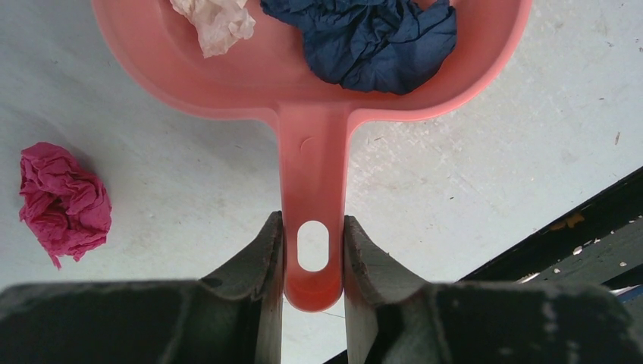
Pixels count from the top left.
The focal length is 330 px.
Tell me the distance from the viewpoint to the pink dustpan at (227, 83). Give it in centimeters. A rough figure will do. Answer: Roughly 14 centimeters
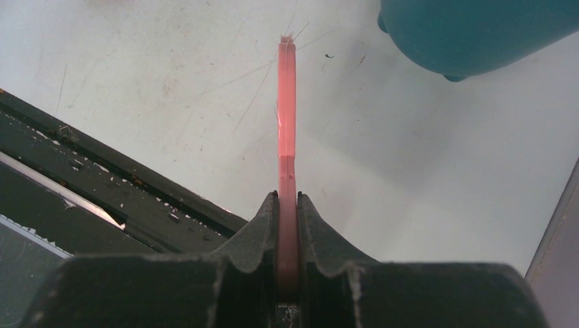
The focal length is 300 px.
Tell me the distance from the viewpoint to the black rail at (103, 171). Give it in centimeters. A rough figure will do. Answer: Roughly 40 centimeters
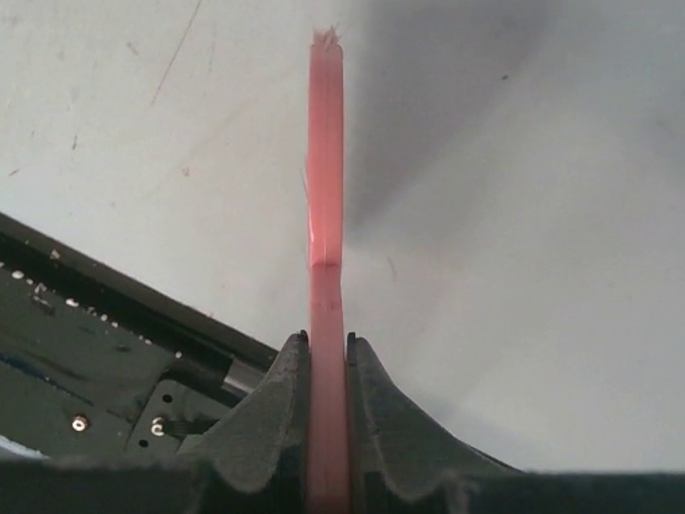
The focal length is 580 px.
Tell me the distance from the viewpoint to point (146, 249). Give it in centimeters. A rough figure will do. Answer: Roughly 32 centimeters
